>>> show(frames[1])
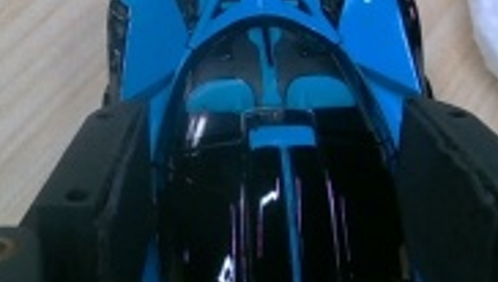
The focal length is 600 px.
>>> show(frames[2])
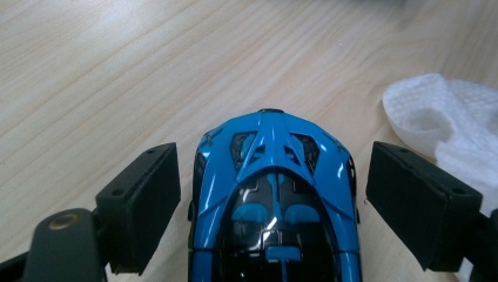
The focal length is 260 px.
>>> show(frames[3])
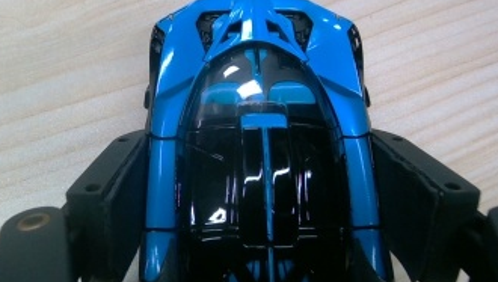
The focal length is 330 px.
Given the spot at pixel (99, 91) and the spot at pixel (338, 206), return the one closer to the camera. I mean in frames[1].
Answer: spot at pixel (338, 206)
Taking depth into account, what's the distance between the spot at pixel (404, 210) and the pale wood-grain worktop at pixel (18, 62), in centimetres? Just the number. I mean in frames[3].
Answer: 13.7
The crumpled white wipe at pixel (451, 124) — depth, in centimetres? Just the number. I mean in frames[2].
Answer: 11.7
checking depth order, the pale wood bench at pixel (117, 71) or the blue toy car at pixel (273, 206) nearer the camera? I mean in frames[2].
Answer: blue toy car
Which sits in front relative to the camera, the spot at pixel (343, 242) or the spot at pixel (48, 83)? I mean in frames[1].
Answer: spot at pixel (343, 242)
